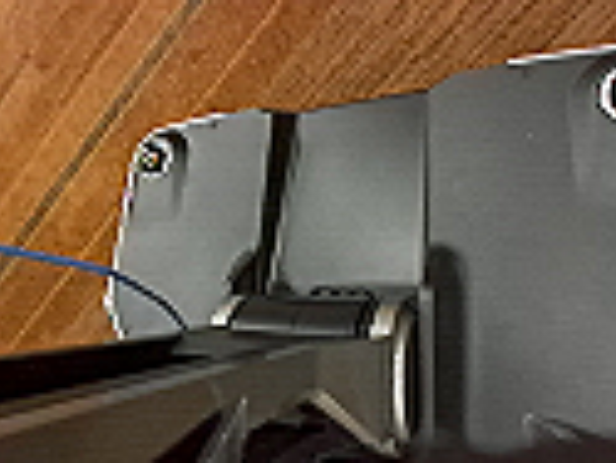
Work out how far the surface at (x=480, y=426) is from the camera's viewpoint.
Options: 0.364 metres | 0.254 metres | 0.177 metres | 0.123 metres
0.364 metres
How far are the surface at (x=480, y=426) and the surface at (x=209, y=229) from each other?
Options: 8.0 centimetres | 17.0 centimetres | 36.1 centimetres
36.1 centimetres
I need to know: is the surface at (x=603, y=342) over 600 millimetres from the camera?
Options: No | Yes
No
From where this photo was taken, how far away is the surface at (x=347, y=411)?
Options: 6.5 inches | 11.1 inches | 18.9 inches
11.1 inches
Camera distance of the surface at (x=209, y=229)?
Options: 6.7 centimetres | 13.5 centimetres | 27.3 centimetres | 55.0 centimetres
55.0 centimetres
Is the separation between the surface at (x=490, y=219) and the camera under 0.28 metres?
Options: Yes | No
No
